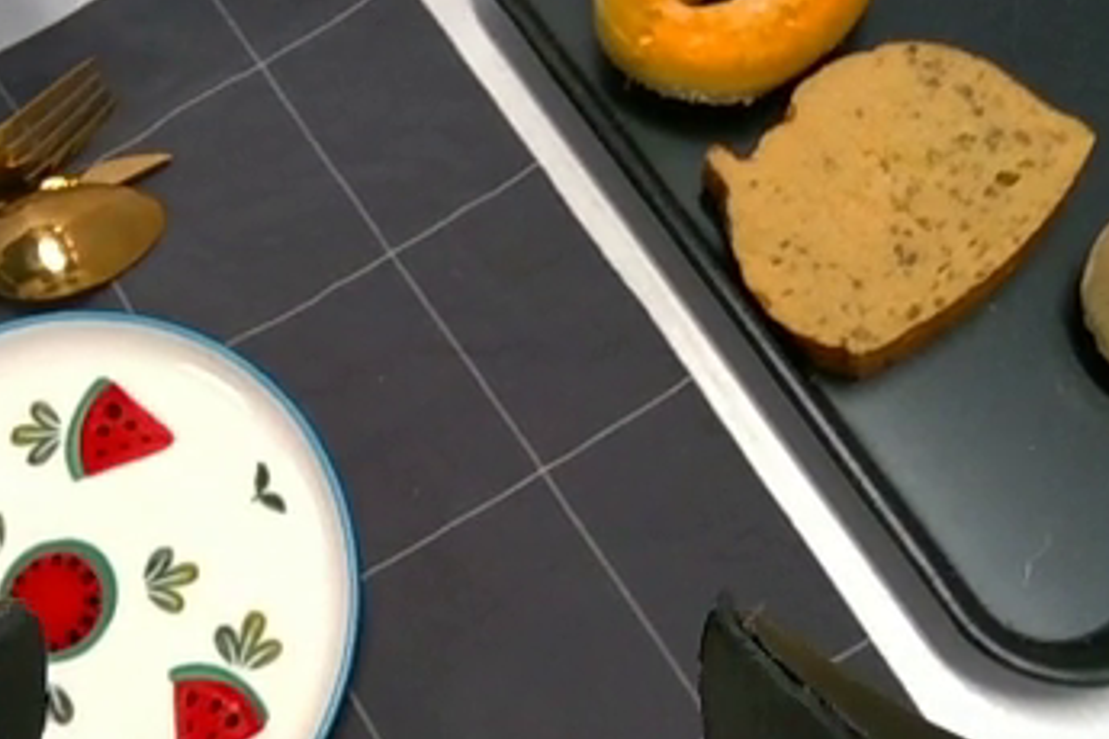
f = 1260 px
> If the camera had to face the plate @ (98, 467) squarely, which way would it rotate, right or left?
Left.
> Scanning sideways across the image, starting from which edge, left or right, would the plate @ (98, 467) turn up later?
Right.
